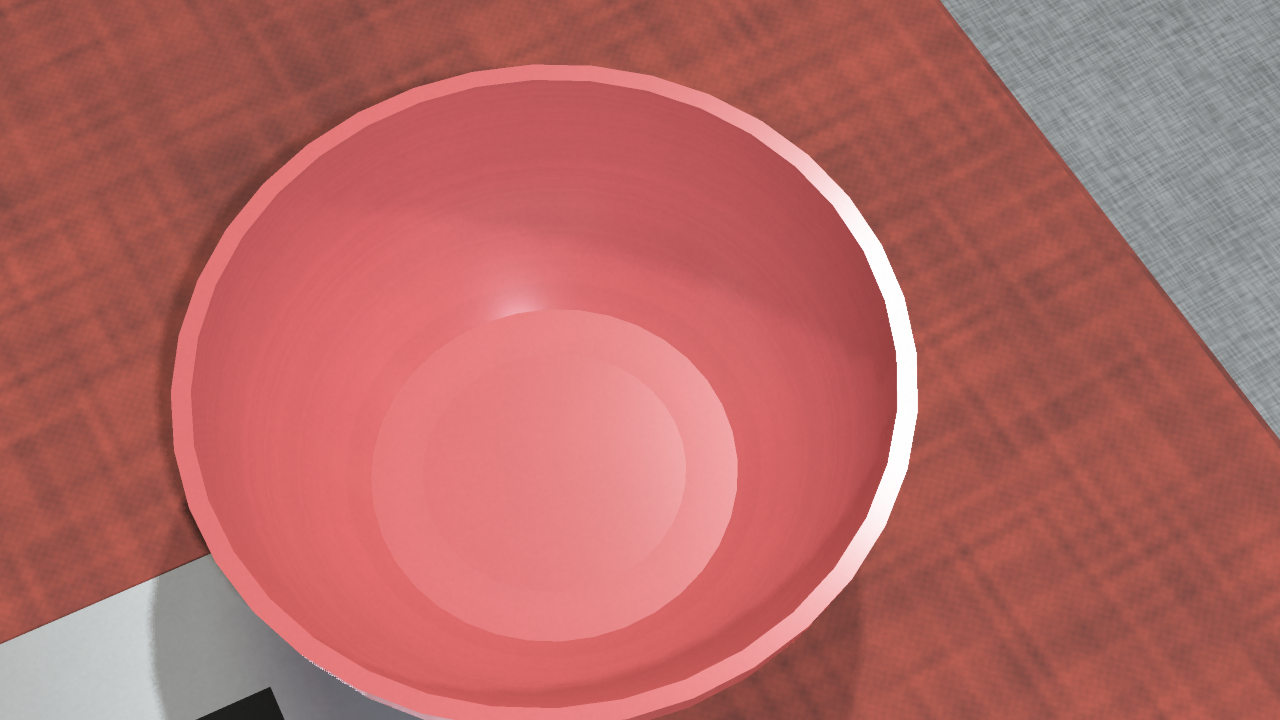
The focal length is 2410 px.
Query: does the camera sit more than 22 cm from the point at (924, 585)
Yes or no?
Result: Yes.
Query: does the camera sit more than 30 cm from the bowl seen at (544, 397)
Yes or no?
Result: Yes.
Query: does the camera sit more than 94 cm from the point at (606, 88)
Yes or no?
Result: No.
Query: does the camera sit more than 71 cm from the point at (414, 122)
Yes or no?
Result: No.
